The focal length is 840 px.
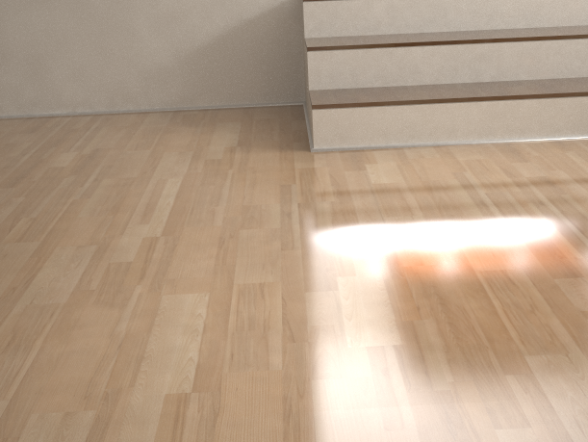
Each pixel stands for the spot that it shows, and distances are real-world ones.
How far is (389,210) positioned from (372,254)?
0.95 feet

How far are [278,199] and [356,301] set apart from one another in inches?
25.6

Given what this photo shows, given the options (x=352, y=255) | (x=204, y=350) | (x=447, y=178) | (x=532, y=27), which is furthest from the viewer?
(x=532, y=27)

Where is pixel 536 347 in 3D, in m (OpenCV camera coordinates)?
(0.40, 0.20, 1.47)

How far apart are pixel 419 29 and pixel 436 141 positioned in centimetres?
58

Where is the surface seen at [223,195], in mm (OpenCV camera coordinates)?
(-190, -72, 2323)

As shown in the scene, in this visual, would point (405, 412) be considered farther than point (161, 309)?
No

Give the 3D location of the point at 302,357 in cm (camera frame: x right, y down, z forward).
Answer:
(1, 22, 148)

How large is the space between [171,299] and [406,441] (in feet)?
2.06

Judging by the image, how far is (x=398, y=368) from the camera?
1432 millimetres

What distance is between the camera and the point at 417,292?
169 cm

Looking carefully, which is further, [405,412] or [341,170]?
[341,170]

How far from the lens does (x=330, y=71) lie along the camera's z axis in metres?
2.87

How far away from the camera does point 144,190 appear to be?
240 centimetres

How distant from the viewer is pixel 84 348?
155cm

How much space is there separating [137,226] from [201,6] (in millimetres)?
1436

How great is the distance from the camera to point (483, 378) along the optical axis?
139 centimetres

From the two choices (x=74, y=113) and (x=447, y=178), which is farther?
(x=74, y=113)

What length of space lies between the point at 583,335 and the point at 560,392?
0.19 meters

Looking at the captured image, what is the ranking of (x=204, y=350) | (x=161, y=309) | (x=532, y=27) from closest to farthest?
(x=204, y=350), (x=161, y=309), (x=532, y=27)

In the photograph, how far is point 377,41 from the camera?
289cm

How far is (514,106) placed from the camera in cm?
267

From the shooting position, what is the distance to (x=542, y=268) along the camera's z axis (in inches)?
69.7
